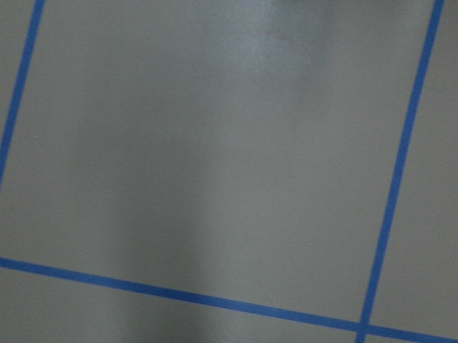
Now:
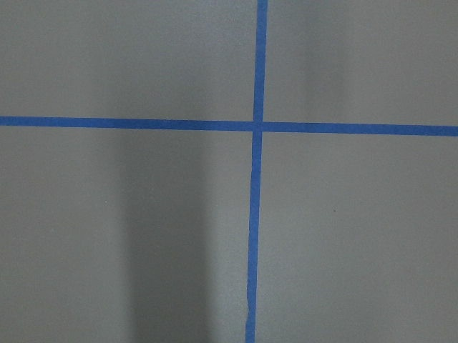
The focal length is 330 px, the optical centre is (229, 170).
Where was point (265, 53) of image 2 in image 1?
[383, 260]
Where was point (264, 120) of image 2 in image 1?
[372, 324]
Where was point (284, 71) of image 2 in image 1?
[399, 281]
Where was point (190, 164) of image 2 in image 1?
out of view
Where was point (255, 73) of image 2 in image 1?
[372, 278]
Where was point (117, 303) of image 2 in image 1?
out of view
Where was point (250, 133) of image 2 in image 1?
[357, 334]
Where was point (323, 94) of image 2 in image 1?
[432, 308]
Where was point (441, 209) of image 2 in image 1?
out of view
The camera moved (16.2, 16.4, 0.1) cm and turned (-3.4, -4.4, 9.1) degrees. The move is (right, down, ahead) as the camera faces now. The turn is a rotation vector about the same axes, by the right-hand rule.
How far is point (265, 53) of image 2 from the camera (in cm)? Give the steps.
In image 1: (383, 260)
Lens distortion: small
With the camera's turn undone = (383, 260) rotated by (3.4, 4.4, -9.1) degrees = (424, 215)
Disparity in y = 215 - 53 = 162 px
Pixels from centre = 215 - 170 = 45 px
Depth = (focal length * move down - pixels from centre * move ahead) / disparity = (330 * 16.4 - 45 * 0.1) / 162 = (5412 - 4.5) / 162 = 5407.5 / 162 = 33.4 cm
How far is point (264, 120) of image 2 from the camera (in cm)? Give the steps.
In image 1: (372, 324)
Lens distortion: small
With the camera's turn undone = (372, 324) rotated by (3.4, 4.4, -9.1) degrees = (421, 280)
Disparity in y = 280 - 120 = 160 px
Pixels from centre = 280 - 170 = 110 px
Depth = (focal length * move down - pixels from centre * move ahead) / disparity = (330 * 16.4 - 110 * 0.1) / 160 = (5412 - 11) / 160 = 5401 / 160 = 33.8 cm
